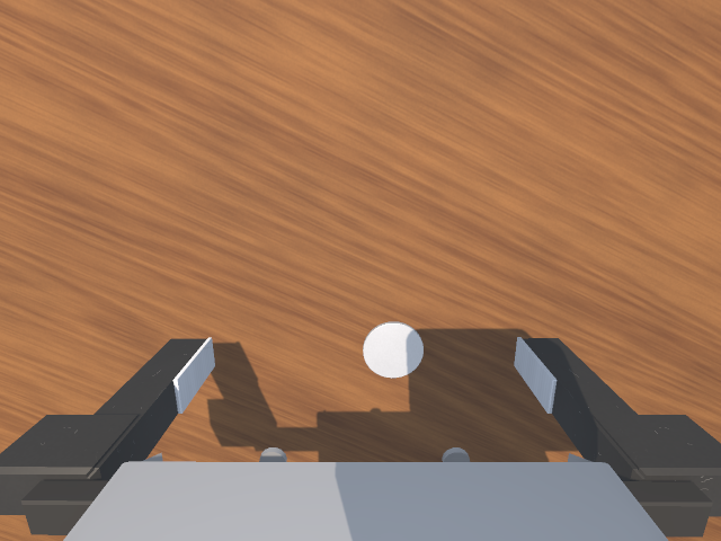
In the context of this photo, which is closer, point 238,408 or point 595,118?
point 595,118

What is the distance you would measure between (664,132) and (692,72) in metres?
0.020

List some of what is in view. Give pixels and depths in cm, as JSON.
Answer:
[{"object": "coin", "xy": [392, 349], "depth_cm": 16.2}]

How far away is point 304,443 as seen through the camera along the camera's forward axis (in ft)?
0.580

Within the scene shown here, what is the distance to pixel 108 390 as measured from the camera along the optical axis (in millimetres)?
170

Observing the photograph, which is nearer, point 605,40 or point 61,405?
point 605,40

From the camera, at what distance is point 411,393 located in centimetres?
17.0

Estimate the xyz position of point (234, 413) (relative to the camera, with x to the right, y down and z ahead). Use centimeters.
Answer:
(-5.4, 6.1, 17.2)

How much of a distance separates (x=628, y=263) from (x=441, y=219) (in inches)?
2.90

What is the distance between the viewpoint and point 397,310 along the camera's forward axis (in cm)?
15.9

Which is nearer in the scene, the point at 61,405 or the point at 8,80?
the point at 8,80

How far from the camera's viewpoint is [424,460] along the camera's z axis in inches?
7.04

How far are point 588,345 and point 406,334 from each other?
74 mm

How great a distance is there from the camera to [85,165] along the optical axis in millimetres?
144

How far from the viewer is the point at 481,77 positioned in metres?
0.135

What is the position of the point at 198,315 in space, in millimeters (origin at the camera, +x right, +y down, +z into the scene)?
(-64, 18, 160)

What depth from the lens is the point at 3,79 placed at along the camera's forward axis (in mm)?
136

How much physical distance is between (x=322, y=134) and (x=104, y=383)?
0.136 metres
